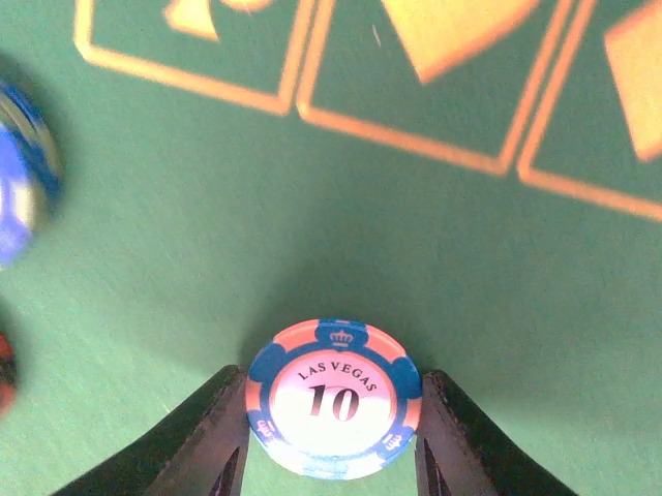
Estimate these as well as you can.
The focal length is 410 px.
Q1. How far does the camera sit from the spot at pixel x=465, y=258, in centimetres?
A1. 8.6 centimetres.

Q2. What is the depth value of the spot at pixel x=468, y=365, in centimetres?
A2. 9.4 centimetres.

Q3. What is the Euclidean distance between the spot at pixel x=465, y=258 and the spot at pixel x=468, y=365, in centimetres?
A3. 2.6 centimetres.

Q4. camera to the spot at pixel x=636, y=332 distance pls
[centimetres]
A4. 8.8 centimetres.

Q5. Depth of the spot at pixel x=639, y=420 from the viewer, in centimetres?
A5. 9.5 centimetres.

